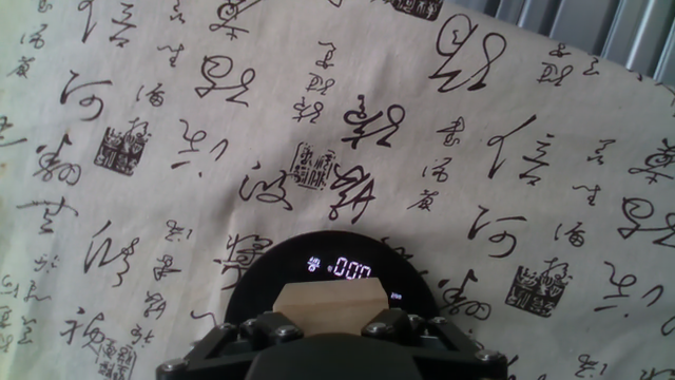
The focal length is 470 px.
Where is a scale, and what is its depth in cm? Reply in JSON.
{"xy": [276, 266], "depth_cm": 31.8}
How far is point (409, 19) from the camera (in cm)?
31.0
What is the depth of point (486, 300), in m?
0.330
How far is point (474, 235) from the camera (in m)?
0.328
